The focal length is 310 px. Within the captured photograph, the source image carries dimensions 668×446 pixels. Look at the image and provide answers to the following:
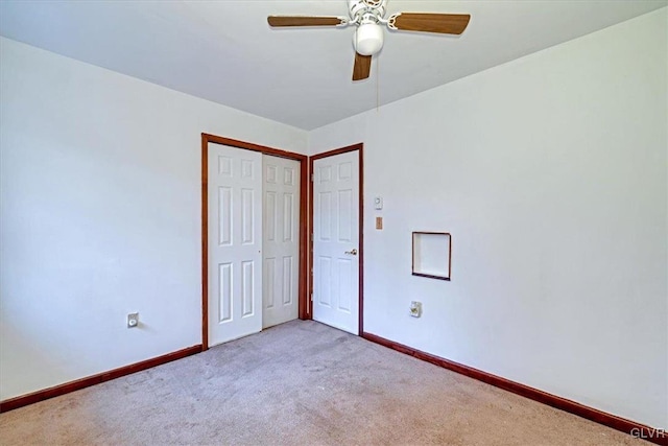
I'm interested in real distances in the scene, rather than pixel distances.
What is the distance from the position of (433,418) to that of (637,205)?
175 cm

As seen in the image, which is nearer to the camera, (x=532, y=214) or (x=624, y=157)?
(x=624, y=157)

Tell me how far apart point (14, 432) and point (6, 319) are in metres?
0.68

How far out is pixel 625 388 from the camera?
1.82 m

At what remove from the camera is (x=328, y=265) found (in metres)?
3.66

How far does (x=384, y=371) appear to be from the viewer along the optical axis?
8.25 ft

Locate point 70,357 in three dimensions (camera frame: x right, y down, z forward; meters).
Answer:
(-1.90, 0.97, 2.21)

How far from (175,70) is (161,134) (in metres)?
0.57

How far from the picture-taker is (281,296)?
12.2 feet

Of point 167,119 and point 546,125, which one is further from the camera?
point 167,119

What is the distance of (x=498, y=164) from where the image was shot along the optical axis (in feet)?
7.59

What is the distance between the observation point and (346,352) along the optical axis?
2.87m

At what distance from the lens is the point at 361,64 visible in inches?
65.9

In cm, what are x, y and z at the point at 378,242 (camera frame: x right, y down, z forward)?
(45, 20, 311)

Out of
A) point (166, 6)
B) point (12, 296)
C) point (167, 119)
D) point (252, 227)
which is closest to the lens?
point (166, 6)

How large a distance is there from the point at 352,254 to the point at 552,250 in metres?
1.83

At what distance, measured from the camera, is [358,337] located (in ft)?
10.5

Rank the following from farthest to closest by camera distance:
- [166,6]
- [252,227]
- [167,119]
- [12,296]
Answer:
[252,227]
[167,119]
[12,296]
[166,6]

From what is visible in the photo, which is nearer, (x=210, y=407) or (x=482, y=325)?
(x=210, y=407)

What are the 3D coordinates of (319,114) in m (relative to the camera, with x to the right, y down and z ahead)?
(-0.15, -1.16, 3.27)

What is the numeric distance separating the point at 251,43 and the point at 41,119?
5.07ft

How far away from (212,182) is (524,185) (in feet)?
8.81

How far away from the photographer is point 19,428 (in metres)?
1.80
